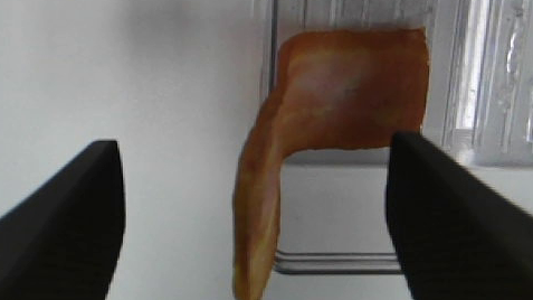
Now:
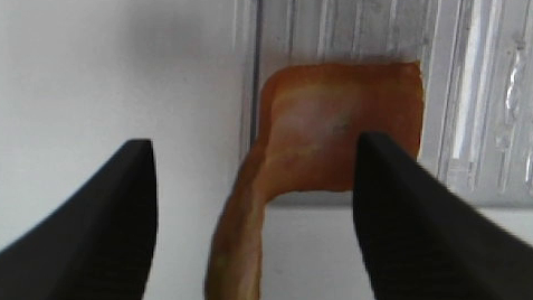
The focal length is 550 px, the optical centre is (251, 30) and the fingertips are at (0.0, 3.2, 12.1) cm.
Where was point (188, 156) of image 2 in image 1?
[210, 116]
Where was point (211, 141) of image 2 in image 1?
[232, 102]
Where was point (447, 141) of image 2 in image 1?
[452, 103]
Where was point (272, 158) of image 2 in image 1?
[287, 118]
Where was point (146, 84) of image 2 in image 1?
[172, 53]
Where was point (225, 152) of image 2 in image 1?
[245, 110]
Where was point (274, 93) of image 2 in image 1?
[289, 57]
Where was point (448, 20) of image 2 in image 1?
out of view
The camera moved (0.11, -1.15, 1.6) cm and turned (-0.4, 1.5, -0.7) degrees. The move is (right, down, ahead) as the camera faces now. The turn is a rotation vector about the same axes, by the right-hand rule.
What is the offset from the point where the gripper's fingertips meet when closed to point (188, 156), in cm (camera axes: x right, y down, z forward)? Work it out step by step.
In image 1: (210, 116)
Lens distortion: small
Without the rotation = (210, 116) rotated by (0.4, -1.5, 0.7) degrees = (195, 112)
Shift in y = 112 − 156 = -44 px
Pixels from centre = 112 − 30 = 82 px
Depth = (focal length × move down − pixels from centre × move ahead) ÷ shift = (550 × (-1.15) − 82 × 1.6) ÷ (-44) = (-632.5 − 131.2) ÷ (-44) = -763.7 ÷ (-44) = 17.4 cm
Right of the camera = (x − centre x) × depth ÷ focal length = (188 − 251) × 17.4 ÷ 550 = -2.0 cm
Down from the camera = (y − centre y) × depth ÷ focal length = (156 − 30) × 17.4 ÷ 550 = 4.0 cm
Offset = (right, down, depth) − fingertips = (-2.0, 4.0, 17.4) − (0.0, 3.2, 12.1) = (-2.0, 0.8, 5.3) cm
Between the fingers? no
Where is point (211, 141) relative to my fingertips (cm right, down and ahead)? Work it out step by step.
In image 1: (232, 102)
Lens distortion: small
Without the rotation = (232, 102) rotated by (0.4, -1.5, 0.7) degrees = (217, 98)
Shift in y = 98 − 141 = -43 px
Pixels from centre = 98 − 30 = 68 px
Depth = (focal length × move down − pixels from centre × move ahead) ÷ shift = (550 × (-1.15) − 68 × 1.6) ÷ (-43) = (-632.5 − 108.8) ÷ (-43) = -741.3 ÷ (-43) = 17.2 cm
Right of the camera = (x − centre x) × depth ÷ focal length = (211 − 251) × 17.2 ÷ 550 = -1.3 cm
Down from the camera = (y − centre y) × depth ÷ focal length = (141 − 30) × 17.2 ÷ 550 = 3.5 cm
Offset = (right, down, depth) − fingertips = (-1.3, 3.5, 17.2) − (0.0, 3.2, 12.1) = (-1.3, 0.3, 5.1) cm
Between the fingers? no
